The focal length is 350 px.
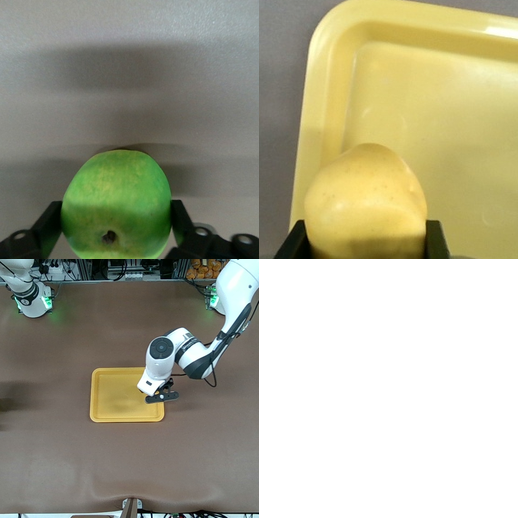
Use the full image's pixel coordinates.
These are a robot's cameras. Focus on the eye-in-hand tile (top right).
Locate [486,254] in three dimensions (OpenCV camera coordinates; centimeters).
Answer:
(7.0, 8.9, 25.2)

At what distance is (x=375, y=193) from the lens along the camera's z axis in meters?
0.124

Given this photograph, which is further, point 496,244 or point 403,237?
point 496,244

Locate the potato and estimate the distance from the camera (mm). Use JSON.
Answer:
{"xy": [365, 217], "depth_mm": 121}

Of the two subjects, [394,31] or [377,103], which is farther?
[377,103]

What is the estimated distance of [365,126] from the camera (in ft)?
0.789

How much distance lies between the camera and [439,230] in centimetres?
14.9

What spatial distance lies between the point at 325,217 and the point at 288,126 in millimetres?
134

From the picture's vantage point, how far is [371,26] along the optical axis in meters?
0.213

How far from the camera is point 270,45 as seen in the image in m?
0.234

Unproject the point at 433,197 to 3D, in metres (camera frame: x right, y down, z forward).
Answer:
(0.032, 0.047, 0.247)

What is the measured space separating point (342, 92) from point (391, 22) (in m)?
0.057

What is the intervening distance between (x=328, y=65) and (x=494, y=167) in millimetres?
131

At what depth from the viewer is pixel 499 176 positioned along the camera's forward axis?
0.798ft

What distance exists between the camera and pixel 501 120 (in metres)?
0.237

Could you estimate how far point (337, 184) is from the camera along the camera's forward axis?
12.6 centimetres

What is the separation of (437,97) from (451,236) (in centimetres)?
9.9

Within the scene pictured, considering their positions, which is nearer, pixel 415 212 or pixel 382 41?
pixel 415 212
